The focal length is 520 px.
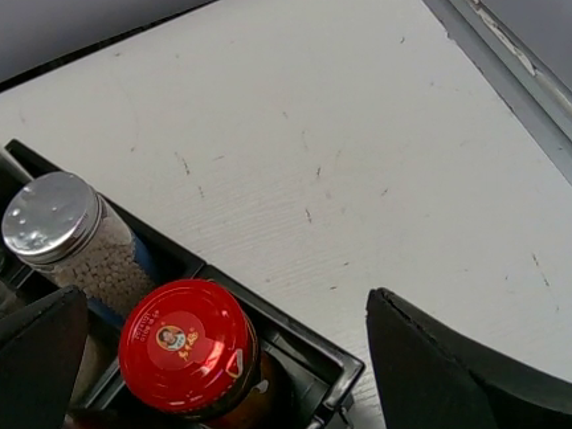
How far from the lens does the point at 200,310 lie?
0.817ft

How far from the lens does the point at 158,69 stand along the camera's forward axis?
22.63 inches

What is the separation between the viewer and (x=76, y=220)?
0.923 ft

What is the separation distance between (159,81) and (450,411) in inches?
20.96

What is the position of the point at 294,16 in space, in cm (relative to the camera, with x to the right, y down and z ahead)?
(0.8, -21.3, 57.2)

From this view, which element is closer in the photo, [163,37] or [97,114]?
[97,114]

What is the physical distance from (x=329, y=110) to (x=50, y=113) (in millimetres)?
319

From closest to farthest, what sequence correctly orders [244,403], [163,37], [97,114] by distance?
[244,403] → [97,114] → [163,37]

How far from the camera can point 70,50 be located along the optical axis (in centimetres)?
65.5

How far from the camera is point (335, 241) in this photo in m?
0.413

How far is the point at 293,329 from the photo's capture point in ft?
0.980

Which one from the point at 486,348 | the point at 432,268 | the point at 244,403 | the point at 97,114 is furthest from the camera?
the point at 97,114

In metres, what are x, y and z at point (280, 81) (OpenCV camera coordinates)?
(-0.007, -0.132, 0.524)

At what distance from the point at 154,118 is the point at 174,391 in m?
0.363

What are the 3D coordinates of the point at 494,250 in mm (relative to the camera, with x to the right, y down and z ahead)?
(149, 27, 382)

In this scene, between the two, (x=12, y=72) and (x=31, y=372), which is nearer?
(x=31, y=372)

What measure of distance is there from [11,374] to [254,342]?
167mm

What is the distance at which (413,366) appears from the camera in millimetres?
110

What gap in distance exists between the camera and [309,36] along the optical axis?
549mm

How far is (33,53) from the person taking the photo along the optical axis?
2.109ft

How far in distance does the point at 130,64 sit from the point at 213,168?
204 millimetres

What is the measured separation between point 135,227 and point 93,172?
18.2 cm

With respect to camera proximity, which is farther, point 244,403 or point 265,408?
point 265,408
